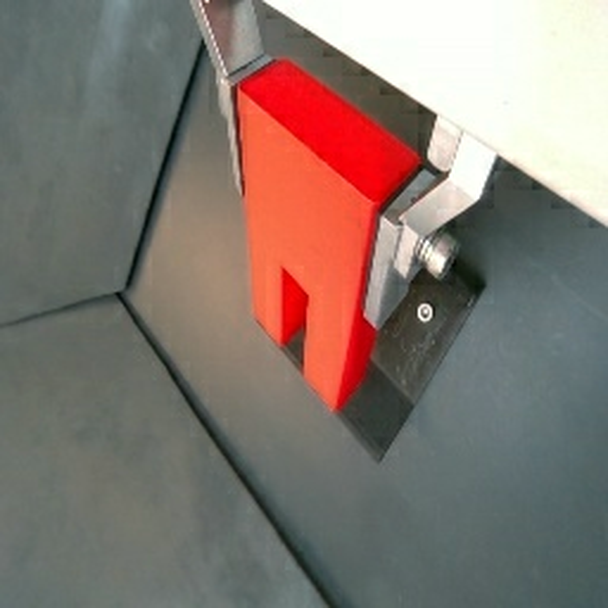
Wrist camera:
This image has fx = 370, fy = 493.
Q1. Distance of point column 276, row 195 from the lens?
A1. 130mm

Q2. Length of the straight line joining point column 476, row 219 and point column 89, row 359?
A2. 379mm

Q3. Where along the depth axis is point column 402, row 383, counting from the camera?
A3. 261mm

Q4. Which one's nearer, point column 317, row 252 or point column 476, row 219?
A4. point column 317, row 252

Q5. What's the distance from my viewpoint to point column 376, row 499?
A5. 283mm

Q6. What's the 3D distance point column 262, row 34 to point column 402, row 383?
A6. 240mm

